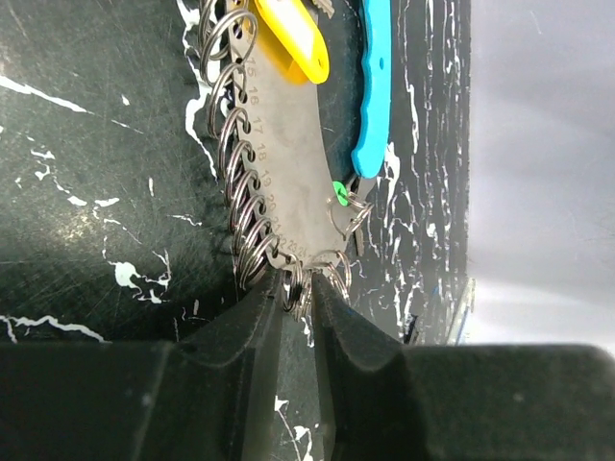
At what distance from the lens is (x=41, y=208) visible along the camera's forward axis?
0.078 metres

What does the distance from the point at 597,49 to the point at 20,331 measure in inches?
20.74

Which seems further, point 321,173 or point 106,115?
point 321,173

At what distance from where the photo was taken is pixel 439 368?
3.3 cm

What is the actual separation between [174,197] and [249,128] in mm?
36

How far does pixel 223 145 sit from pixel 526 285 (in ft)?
2.139

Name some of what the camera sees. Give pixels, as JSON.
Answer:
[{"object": "keyring", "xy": [300, 279]}]

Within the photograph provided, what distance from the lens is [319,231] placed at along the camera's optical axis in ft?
0.559

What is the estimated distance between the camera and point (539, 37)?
15.86 inches

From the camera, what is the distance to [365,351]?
0.072 metres

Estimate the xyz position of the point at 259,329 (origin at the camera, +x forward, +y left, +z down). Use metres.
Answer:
(0.087, 0.009, 0.022)

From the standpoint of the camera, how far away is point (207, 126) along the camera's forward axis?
0.371ft

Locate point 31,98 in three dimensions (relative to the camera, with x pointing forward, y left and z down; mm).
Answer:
(74, 54, -27)

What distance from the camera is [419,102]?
28.5 centimetres

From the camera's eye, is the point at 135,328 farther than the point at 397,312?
No

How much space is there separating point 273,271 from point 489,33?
1.414ft

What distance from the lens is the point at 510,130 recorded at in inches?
18.44
